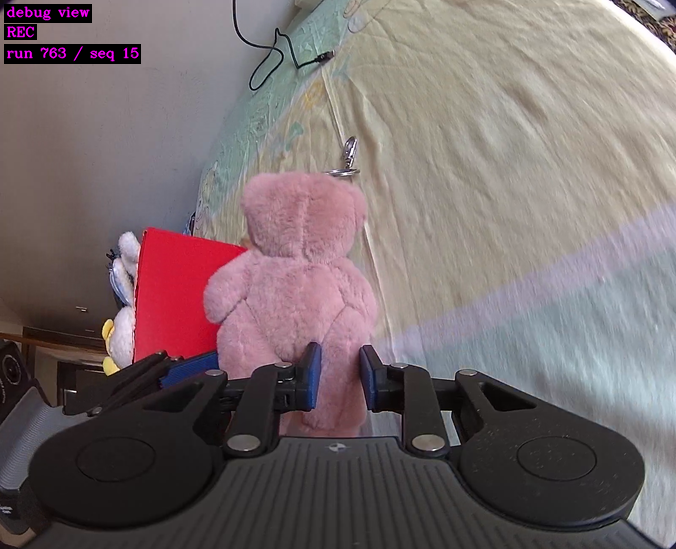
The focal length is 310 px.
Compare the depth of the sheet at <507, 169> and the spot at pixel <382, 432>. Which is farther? the spot at pixel <382, 432>
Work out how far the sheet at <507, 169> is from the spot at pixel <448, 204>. 1.5 inches
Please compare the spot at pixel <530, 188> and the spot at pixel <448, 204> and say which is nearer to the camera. the spot at pixel <530, 188>
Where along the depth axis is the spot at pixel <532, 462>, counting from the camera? 1.7 inches
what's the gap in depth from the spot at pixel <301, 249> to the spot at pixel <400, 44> 1.8 inches
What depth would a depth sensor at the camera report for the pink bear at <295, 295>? 5.8 inches
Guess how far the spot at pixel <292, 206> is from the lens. 6.3 inches
